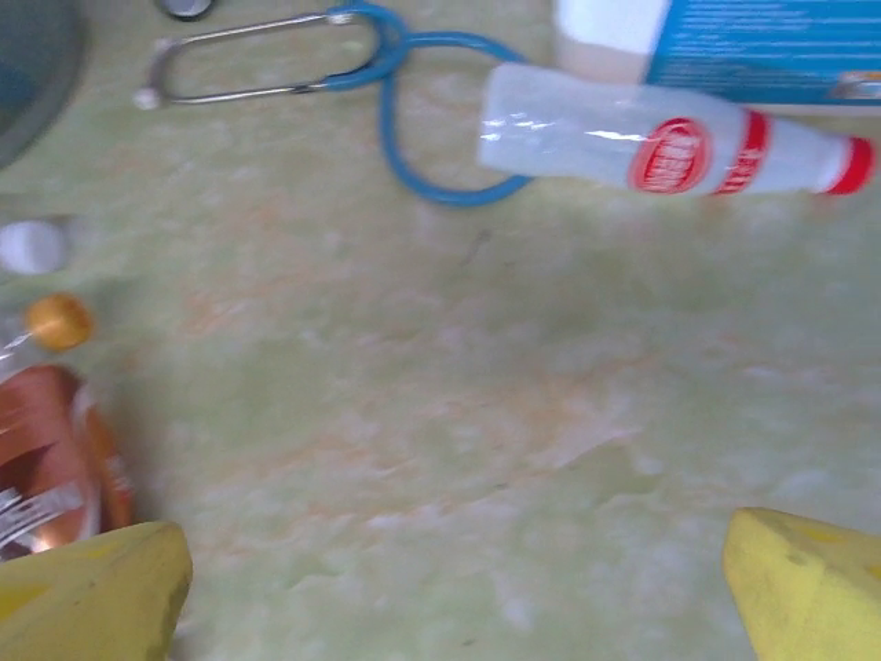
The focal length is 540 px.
(1) If the gripper's fingertips can go 39 centimetres, is the blue wrap label near (x=745, y=51) too far away to reach in a straight line? Return JSON.
Solution: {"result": false}
(2) Measured against the blue wrap label near (x=745, y=51), does the brown-and-copper labelled plastic bottle near (x=65, y=489) sit left or right in the frame? Return JSON.
Solution: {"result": "left"}
(3) In which horizontal direction in the image should the gripper be moved to increase its clearance from the stethoscope near (x=395, y=40)? Return JSON.
Solution: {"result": "right"}
(4) In the image, to move the stethoscope near (x=395, y=40) to the brown-and-copper labelled plastic bottle near (x=65, y=489), is the direction down or up? Return JSON.
Solution: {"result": "down"}
(5) hey, quick one: if someone slid the stethoscope near (x=395, y=40) over to the brown-and-copper labelled plastic bottle near (x=65, y=489), would it be getting closer to the camera or farther from it? Return JSON.
Solution: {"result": "closer"}
